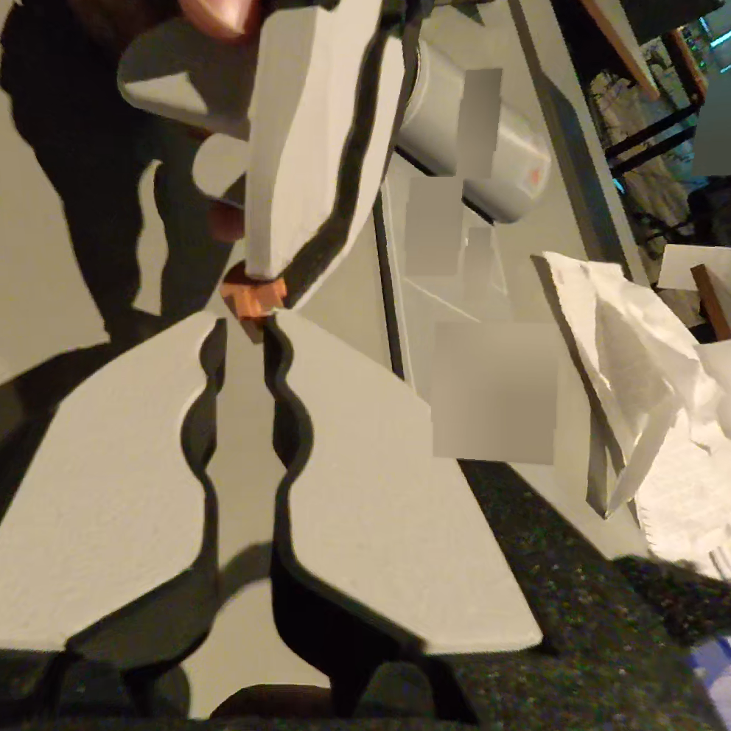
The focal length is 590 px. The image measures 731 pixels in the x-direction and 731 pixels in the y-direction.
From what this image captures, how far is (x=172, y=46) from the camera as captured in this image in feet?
0.451

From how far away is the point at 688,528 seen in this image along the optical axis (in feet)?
1.482

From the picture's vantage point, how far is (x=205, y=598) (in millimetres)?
75

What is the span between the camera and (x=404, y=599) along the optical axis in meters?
0.070

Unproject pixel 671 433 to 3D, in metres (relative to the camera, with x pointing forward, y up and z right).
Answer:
(0.457, -0.046, 0.199)

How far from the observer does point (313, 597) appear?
69mm

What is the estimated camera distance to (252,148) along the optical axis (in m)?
0.123

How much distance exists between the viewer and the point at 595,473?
1.361 ft

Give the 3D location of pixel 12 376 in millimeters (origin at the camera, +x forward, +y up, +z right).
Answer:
(134, -3, -89)

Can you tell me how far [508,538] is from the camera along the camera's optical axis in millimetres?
81

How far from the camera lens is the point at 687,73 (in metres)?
4.487

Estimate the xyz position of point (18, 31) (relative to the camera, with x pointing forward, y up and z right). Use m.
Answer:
(0.169, 0.106, -0.110)
